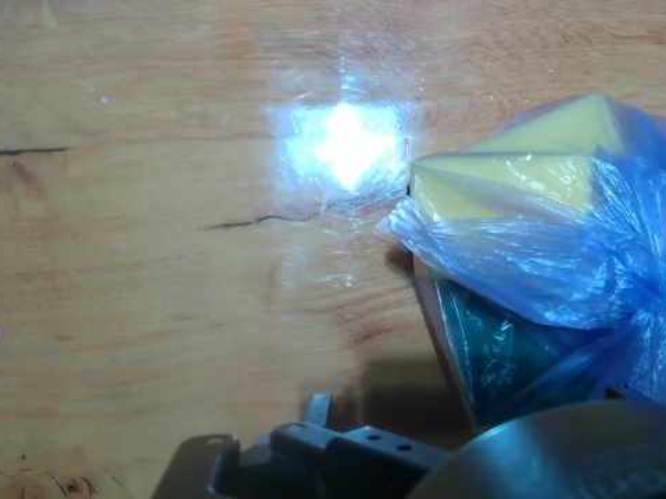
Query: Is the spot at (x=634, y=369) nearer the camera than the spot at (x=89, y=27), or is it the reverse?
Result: The spot at (x=634, y=369)
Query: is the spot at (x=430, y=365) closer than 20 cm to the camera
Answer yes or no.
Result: No
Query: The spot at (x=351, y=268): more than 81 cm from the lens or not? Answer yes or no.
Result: No
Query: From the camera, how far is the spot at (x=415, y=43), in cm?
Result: 41.9 cm
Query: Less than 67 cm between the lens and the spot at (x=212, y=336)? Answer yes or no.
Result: Yes
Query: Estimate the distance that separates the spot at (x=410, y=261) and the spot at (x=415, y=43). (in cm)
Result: 14.6 cm
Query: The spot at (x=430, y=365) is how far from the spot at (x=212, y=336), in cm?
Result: 14.9 cm
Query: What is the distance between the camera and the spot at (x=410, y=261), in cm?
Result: 42.3 cm
